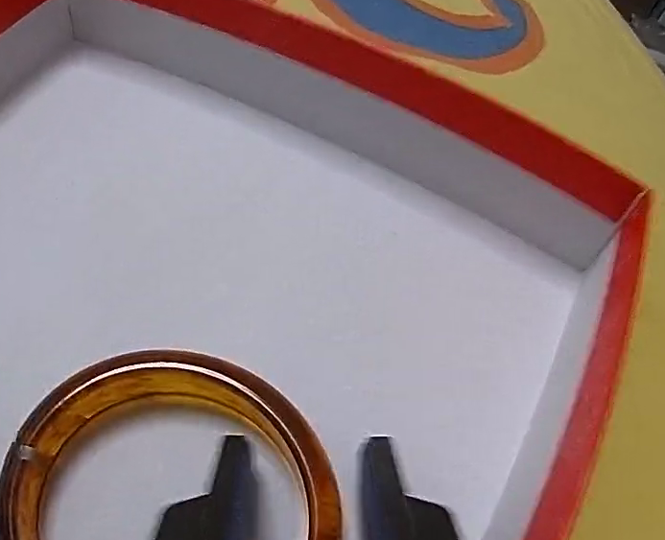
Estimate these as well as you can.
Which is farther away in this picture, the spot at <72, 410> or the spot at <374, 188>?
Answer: the spot at <374, 188>
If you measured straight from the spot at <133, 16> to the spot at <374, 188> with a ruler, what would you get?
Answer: ~10.2 cm
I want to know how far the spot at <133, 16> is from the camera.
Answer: ~18.2 cm
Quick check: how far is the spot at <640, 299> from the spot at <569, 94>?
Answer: ~10.9 cm
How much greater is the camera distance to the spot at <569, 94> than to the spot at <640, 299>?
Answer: ~6.5 cm
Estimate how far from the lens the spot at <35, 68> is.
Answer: ~18.7 cm
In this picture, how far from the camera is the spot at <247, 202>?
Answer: ~16.9 cm
